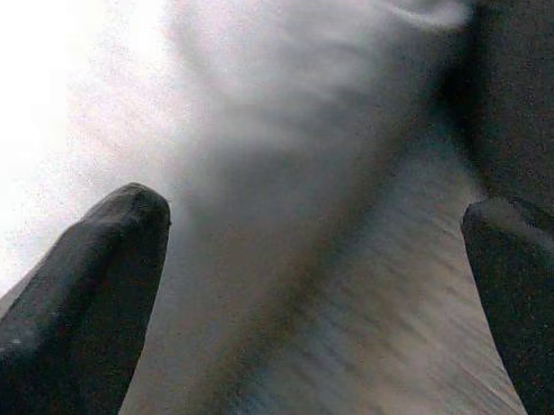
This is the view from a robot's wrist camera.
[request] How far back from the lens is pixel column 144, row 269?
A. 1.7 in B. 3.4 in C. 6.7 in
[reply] B.
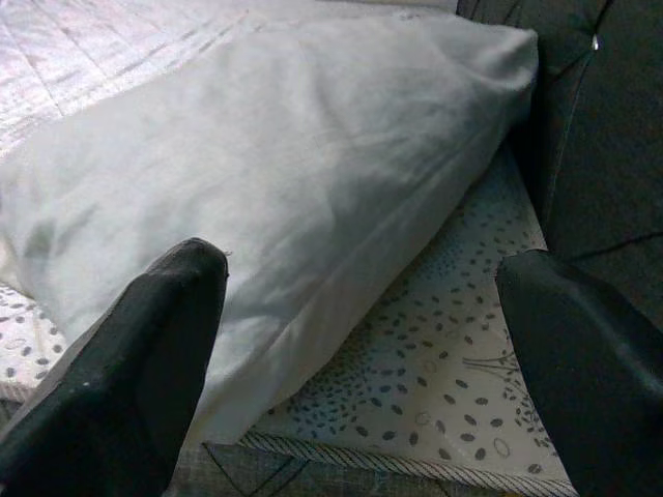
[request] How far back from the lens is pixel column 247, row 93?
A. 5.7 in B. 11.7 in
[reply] B.
